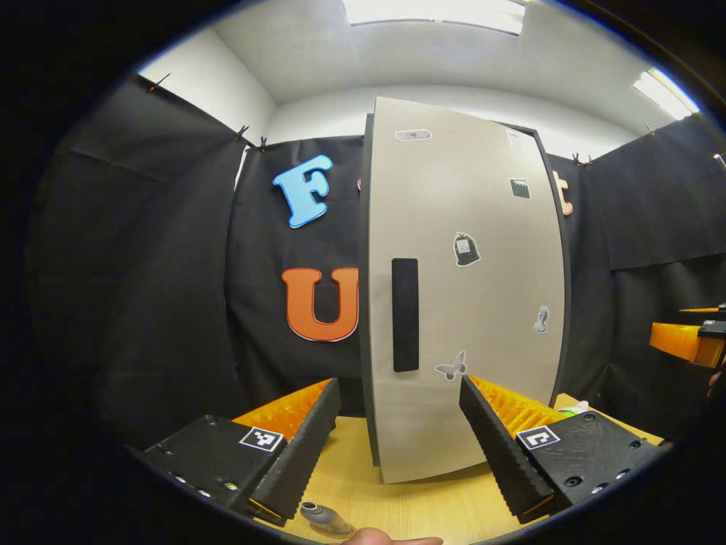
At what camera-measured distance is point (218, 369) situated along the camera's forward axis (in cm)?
72.8

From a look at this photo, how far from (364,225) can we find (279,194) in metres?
0.774

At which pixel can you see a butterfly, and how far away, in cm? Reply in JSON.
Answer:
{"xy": [451, 368], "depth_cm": 29.1}

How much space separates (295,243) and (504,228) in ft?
2.399

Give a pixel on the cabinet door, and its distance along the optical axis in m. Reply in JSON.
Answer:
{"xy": [463, 303], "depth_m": 0.296}

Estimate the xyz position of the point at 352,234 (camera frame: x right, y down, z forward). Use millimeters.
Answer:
(-41, -154, 854)

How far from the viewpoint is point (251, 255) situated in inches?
34.43

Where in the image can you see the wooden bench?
[414,503]

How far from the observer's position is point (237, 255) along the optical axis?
2.885 ft

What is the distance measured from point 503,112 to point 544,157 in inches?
40.98

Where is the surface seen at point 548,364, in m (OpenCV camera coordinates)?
(0.298, 0.176, 0.284)

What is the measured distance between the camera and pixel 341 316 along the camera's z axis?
31.37 inches

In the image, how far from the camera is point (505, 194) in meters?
0.312

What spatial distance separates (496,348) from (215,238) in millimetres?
955

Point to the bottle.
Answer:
[324, 518]

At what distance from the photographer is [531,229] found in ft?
1.008

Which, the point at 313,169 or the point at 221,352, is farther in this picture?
the point at 313,169

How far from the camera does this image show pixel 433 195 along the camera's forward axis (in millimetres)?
306

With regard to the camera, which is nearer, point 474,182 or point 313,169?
point 474,182

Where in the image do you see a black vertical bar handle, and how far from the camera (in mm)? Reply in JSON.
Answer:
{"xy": [404, 315], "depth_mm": 293}

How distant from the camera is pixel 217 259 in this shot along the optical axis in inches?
31.79

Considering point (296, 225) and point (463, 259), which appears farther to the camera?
point (296, 225)
